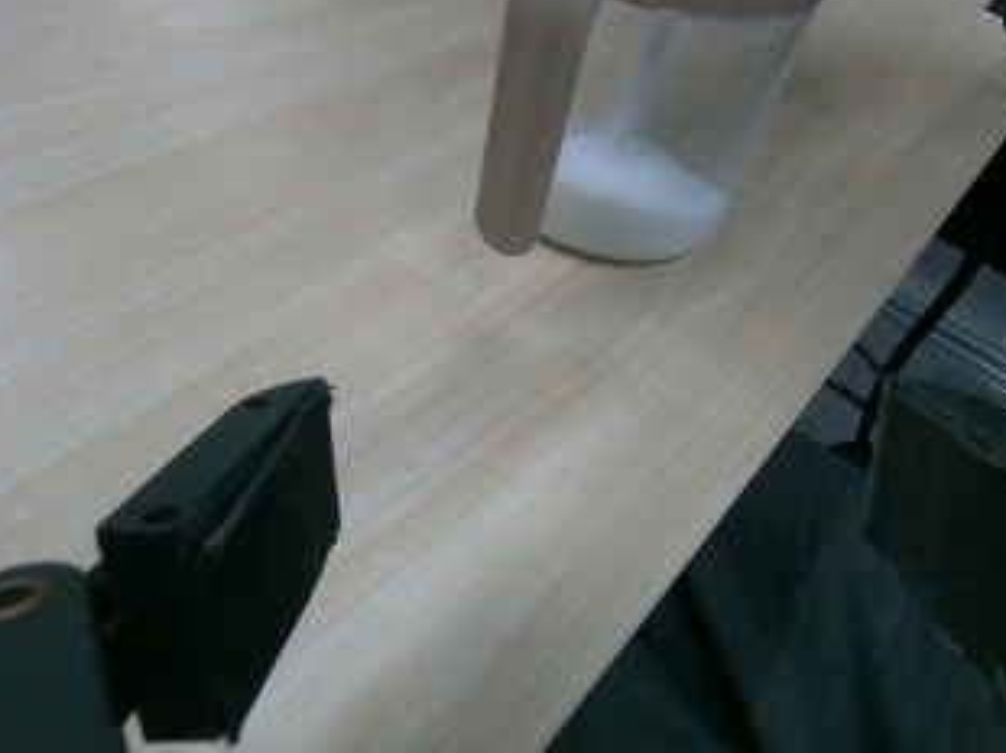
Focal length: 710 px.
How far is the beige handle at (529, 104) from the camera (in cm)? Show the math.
Physical span ≈ 1.7 cm
Opposite edges: (493, 93), (567, 116)
Span in the image = √((567 - 493)² + (116 - 93)²) = 77 px
Distance from the camera = focal length × physical span / span in the image = 710 × 1.7 / 77 = 15.7 cm
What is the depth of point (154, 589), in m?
0.061
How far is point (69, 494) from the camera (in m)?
0.138
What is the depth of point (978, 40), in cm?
38.5
